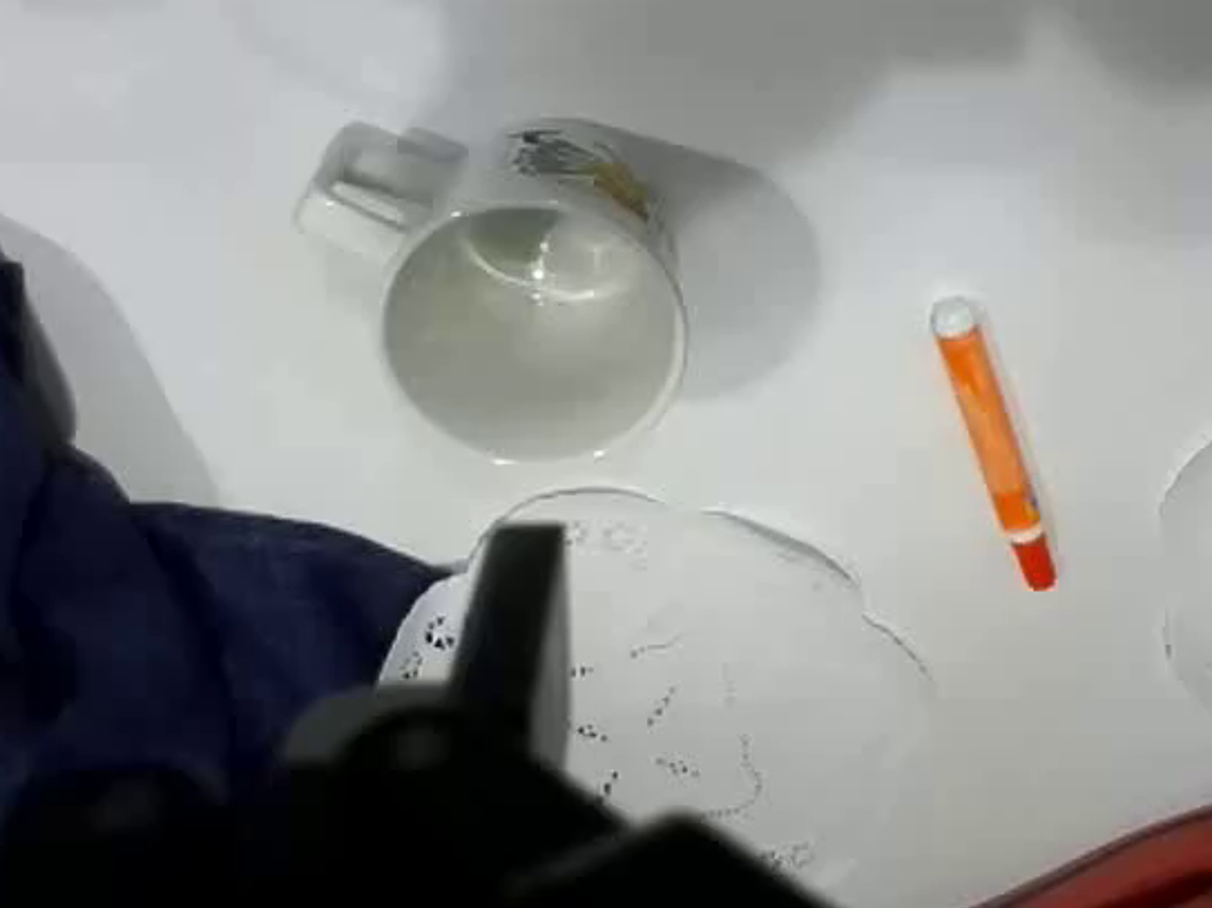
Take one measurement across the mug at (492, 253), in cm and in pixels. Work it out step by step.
Real span ≈ 10.1 cm
Opposite edges: (490, 140), (497, 455)
Span in pixels = √((497 - 490)² + (455 - 140)²) = 315 px
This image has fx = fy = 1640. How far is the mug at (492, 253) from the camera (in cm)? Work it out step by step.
Distance from the camera = focal length · real span / span in pixels = 1640 · 10.1 / 315 = 52.6 cm
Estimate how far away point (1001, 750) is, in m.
0.704
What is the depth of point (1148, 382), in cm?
60.8
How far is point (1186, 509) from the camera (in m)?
0.638
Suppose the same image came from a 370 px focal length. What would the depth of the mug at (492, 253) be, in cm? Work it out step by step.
Distance from the camera = focal length · real span / span in pixels = 370 · 10.1 / 315 = 11.9 cm
